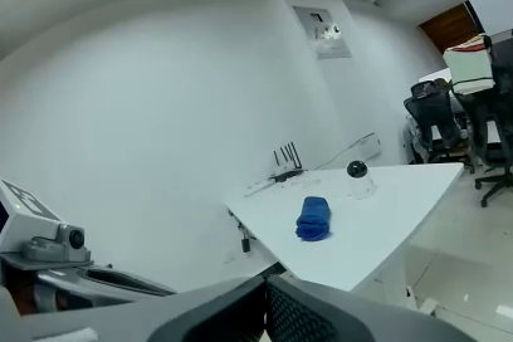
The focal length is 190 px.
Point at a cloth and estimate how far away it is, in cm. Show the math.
Location: (313, 218)
Endpoints: (298, 218), (330, 218)
Apparent span = 330 - 298 = 32 px
True span ≈ 7.7 cm
Distance = focal length × true span / apparent span = 190 × 7.7 / 32 = 45.7 cm
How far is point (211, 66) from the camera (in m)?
1.308
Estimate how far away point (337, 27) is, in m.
1.539
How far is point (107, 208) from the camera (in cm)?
105.4
